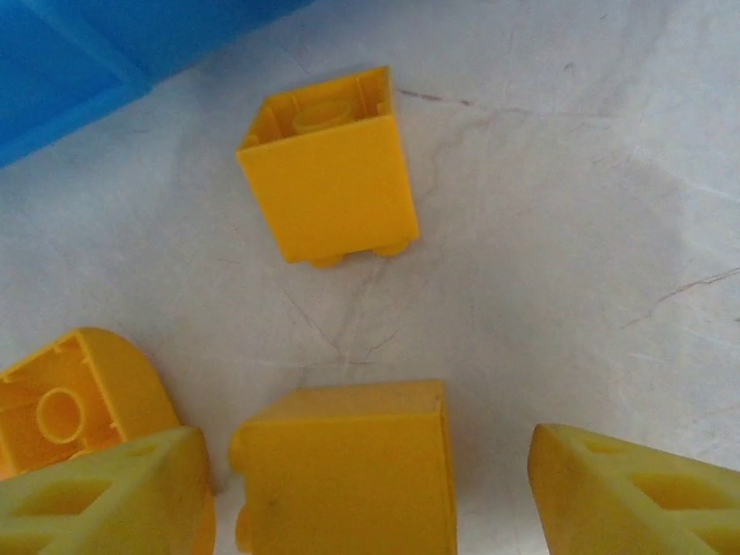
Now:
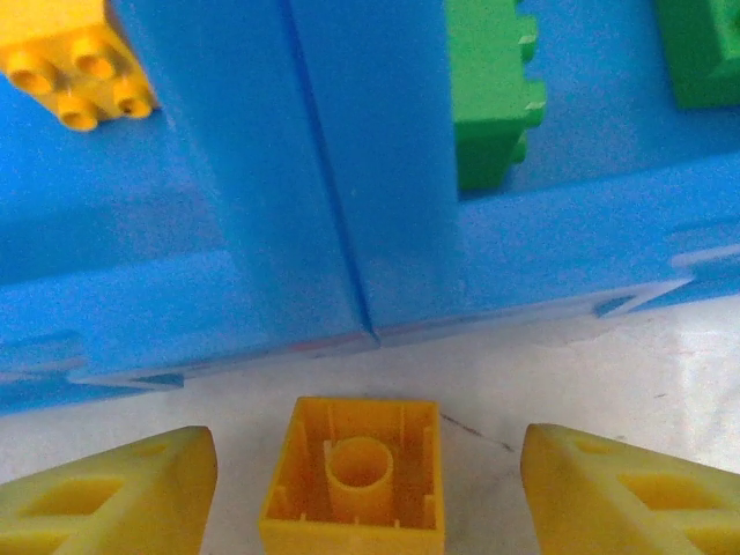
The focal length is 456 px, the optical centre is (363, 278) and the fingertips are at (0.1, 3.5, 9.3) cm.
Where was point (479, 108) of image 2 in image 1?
out of view
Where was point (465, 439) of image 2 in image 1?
[423, 107]
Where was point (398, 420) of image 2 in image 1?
[356, 88]
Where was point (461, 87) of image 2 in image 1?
out of view
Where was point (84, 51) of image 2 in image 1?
out of view
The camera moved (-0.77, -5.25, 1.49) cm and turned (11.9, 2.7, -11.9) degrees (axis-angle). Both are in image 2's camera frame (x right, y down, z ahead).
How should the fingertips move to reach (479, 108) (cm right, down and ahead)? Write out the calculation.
In image 1: out of view, so can't triangulate
Depth ≈ 8.7 cm
Right of the camera = (x - centre x) · depth / focal length = (479 - 363) · 8.7 / 456 = 2.2 cm
Down from the camera = (y - centre y) · depth / focal length = (108 - 278) · 8.7 / 456 = -3.2 cm
From the fingertips = (right, down, depth) - fingertips = (2.2, -3.2, 8.7) - (0.1, 3.5, 9.3) = (2.1, -6.7, -0.6) cm
Would the fingertips close on that exact spot? no
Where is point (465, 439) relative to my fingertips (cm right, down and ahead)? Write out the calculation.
In image 1: (423, 107)
Lens distortion: small
With the camera's turn undone = (423, 107) rotated by (-11.9, -2.7, 11.9) degrees = (421, 221)
Parallax in y = 221 - 439 = -218 px
Pixels from centre = 221 - 278 = -57 px
Depth = (focal length · move down - pixels from centre · move ahead) / parallax = (456 · (-5.25) - (-57) · 1.49) / (-218) = (-2394 - (-84.93)) / (-218) = -2309.07 / (-218) = 10.6 cm
Right of the camera = (x - centre x) · depth / focal length = (465 - 363) · 10.6 / 456 = 2.4 cm
Down from the camera = (y - centre y) · depth / focal length = (439 - 278) · 10.6 / 456 = 3.7 cm
From the fingertips = (right, down, depth) - fingertips = (2.4, 3.7, 10.6) - (0.1, 3.5, 9.3) = (2.3, 0.2, 1.3) cm
Would the fingertips close on that exact spot? maybe
